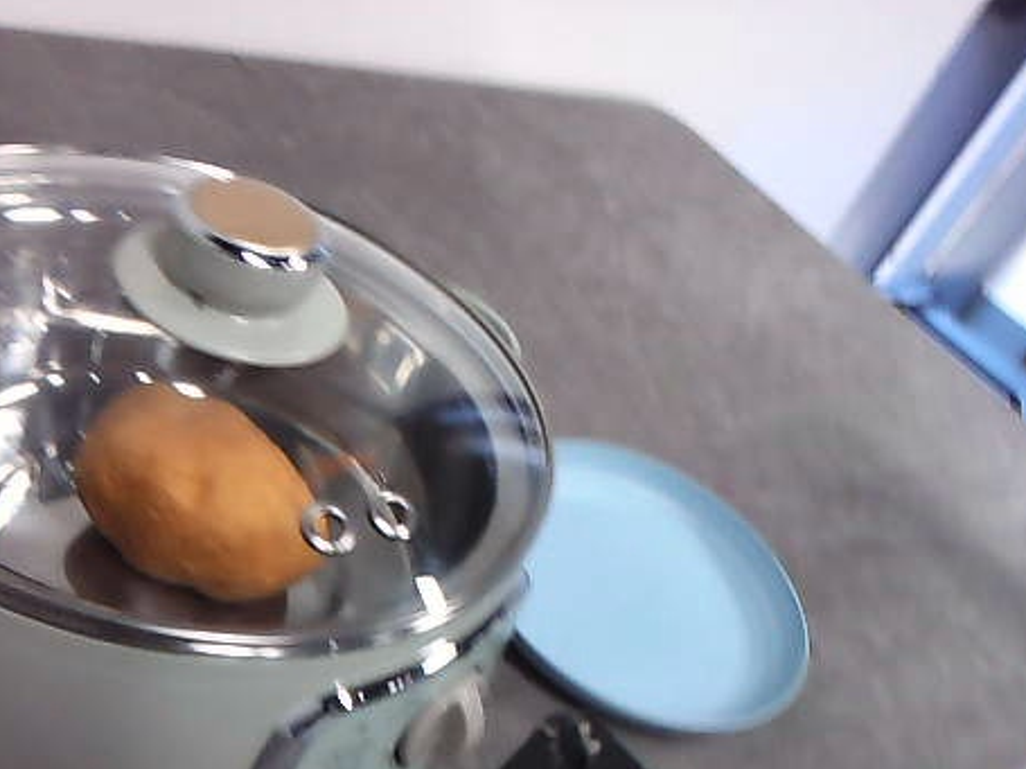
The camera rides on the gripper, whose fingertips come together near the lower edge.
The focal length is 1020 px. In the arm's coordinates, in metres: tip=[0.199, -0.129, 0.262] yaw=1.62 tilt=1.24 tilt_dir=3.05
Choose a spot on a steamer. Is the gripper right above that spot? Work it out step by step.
Steamer: pixel (104, 675)
Where the gripper would land: below the picture
Gap right in the picture ~ -0.075 m
Gap up in the picture ~ 0.096 m
Picture right, in the arm's axes = (cos(yaw), sin(yaw)) = (cos(1.62), sin(1.62)) = (-0.049, 0.999)
Picture up, in the arm's axes = (-sin(yaw), cos(yaw)) = (-0.999, -0.049)
Move = gap right * picture right + gap up * picture up = -0.075 * (-0.049, 0.999) + 0.096 * (-0.999, -0.049) = (-0.092, -0.080) m
New position = tip + move = (0.199, -0.129) + (-0.092, -0.080) = (0.107, -0.209) m
Length of the move = sqrt((-0.092)**2 + (-0.080)**2) = 0.122 m
Lined up (within 0.02 m)? 0.122 >= 0.02, so no
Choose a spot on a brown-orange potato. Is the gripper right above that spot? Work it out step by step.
Brown-orange potato: pixel (197, 490)
Where the gripper would land: below the picture
Gap right in the picture ~ -0.075 m
Gap up in the picture ~ 0.189 m
Picture right, in the arm's axes = (cos(yaw), sin(yaw)) = (cos(1.62), sin(1.62)) = (-0.049, 0.999)
Picture up, in the arm's axes = (-sin(yaw), cos(yaw)) = (-0.999, -0.049)
Move = gap right * picture right + gap up * picture up = -0.075 * (-0.049, 0.999) + 0.189 * (-0.999, -0.049) = (-0.185, -0.084) m
New position = tip + move = (0.199, -0.129) + (-0.185, -0.084) = (0.014, -0.213) m
Length of the move = sqrt((-0.185)**2 + (-0.084)**2) = 0.203 m
Lined up (within 0.02 m)? 0.203 >= 0.02, so no
